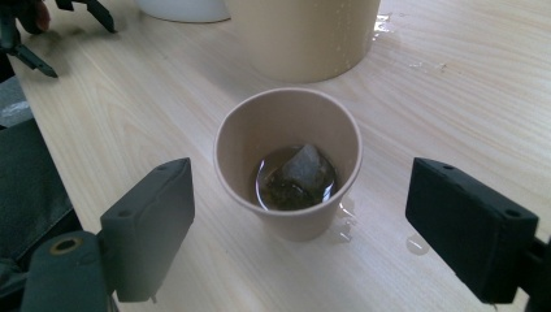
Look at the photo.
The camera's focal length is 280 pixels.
**Find the distance between the tea bag seen at (302, 167) and the camera. In inches, please. Digits only.**
7.0

**Distance of the point at (391, 108) from the lens, in inches? Digits only.**
9.4

**20 in — is the point at (183, 134) closer than that to the camera? Yes or no?**
yes

**Which sits further from the lens, the point at (515, 141) or the point at (276, 290)?**
point at (515, 141)

**Along the viewing direction, how far away is the point at (498, 139), in inches? Digits only.**
8.3

